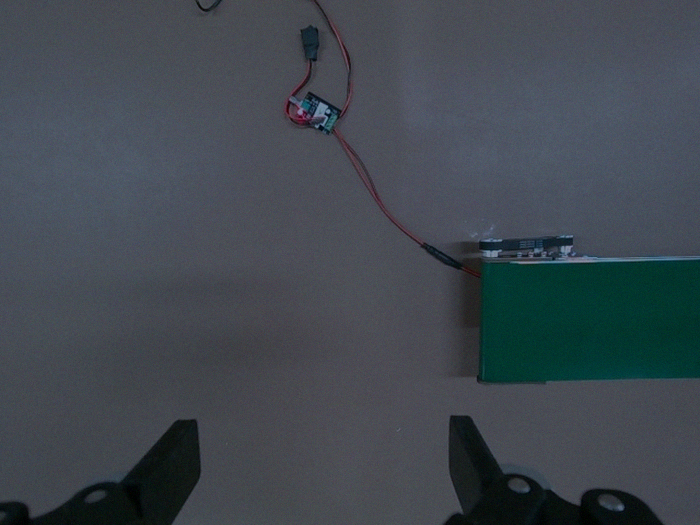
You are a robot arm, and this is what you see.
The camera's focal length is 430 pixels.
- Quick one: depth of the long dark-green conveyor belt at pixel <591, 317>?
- 503 mm.
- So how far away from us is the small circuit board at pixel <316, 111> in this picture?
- 532 mm.
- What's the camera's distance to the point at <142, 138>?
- 554 mm.
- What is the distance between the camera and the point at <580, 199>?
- 550 mm.
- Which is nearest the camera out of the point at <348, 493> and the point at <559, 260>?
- The point at <559, 260>.
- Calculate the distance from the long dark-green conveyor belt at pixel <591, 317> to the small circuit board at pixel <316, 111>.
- 419 mm.
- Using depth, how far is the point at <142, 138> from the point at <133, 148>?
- 18 mm.
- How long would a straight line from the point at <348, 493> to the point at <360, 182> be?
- 452 mm.
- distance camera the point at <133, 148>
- 556 mm.
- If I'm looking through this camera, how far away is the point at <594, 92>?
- 529 mm.
